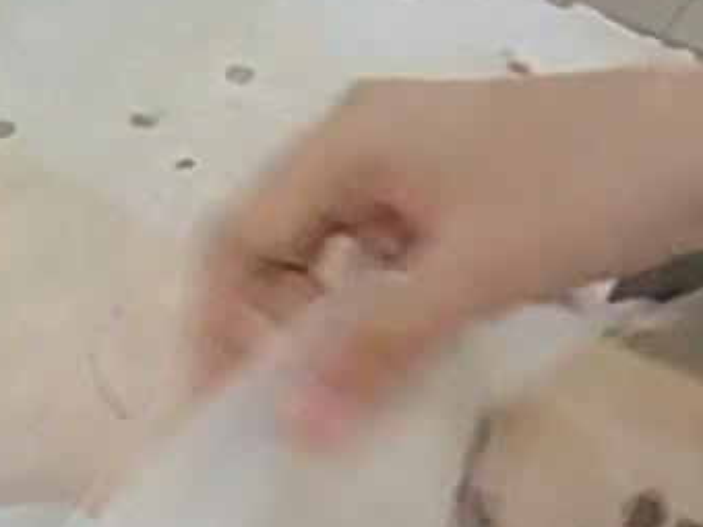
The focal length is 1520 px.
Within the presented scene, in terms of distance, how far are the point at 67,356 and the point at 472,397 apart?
5.03 inches

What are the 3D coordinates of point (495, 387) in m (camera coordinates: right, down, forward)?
(0.032, 0.028, 0.345)

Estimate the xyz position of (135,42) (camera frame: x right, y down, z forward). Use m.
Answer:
(-0.075, -0.077, 0.523)

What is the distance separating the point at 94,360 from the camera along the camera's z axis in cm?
41.4

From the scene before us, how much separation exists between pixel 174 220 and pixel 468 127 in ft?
0.519

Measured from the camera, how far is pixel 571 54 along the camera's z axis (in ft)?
1.771

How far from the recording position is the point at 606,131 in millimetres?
329

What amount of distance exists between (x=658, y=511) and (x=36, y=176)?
20.8cm

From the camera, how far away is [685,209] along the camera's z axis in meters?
0.335

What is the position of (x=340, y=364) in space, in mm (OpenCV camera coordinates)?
(-3, 21, 321)

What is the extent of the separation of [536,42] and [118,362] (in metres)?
0.208

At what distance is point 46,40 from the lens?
0.515 m

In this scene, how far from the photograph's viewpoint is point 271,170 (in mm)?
325

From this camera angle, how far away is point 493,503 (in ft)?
1.328

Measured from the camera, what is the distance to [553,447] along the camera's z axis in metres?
0.417

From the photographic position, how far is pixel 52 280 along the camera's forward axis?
1.436 ft

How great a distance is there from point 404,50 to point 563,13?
62 millimetres
